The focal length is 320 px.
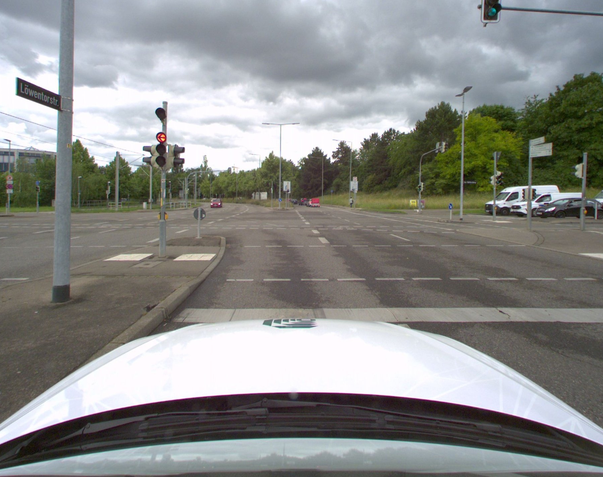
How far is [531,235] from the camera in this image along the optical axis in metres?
12.8

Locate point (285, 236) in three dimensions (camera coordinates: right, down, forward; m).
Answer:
(-0.63, -0.08, 12.44)

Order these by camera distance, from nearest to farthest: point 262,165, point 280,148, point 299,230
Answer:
point 299,230 → point 280,148 → point 262,165

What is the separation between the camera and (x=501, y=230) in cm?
1429

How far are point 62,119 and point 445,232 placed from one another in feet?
45.1

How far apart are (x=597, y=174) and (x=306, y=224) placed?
1801 inches

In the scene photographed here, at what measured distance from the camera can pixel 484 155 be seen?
44241 mm

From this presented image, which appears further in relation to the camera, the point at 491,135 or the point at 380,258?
the point at 491,135

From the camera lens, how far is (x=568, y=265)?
7.58 meters

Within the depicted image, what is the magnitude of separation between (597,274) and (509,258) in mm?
1732

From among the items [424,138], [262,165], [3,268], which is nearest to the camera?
[3,268]

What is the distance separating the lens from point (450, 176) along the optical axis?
47.4m

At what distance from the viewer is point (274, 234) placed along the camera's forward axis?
13082mm

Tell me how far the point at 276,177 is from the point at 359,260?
53.9 meters

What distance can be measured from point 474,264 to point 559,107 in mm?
52555

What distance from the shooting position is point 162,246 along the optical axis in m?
9.90

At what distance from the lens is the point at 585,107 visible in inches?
1672

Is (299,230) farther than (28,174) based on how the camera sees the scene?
No

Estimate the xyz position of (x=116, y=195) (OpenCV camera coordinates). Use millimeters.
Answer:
(-41670, -9424, 69748)

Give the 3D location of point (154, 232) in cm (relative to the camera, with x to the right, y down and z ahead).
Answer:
(-652, -25, 1399)

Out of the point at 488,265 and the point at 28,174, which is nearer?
the point at 488,265

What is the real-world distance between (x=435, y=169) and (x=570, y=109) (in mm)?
18407

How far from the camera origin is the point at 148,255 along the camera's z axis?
8.43m
